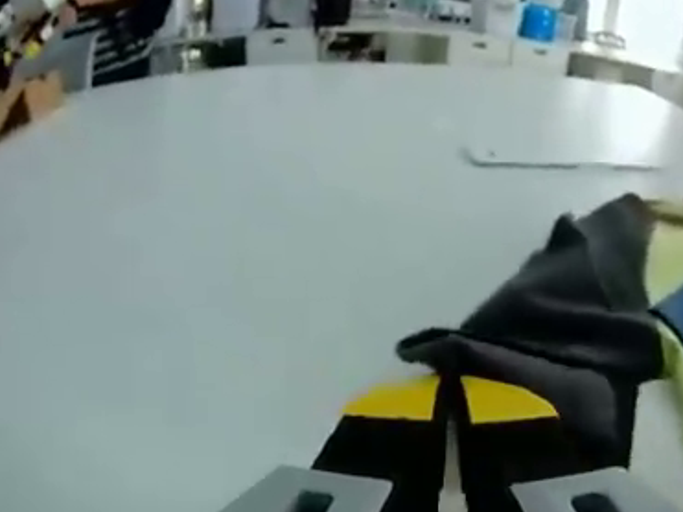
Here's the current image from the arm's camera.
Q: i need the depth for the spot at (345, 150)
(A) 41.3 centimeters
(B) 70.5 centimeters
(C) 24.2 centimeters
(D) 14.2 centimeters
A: A
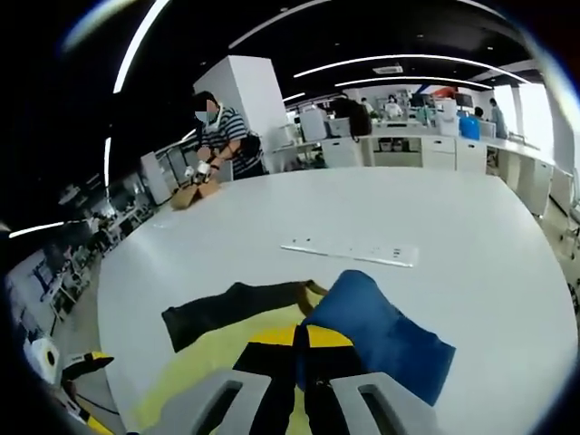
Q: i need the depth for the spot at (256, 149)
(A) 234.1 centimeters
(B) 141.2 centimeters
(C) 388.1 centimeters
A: B
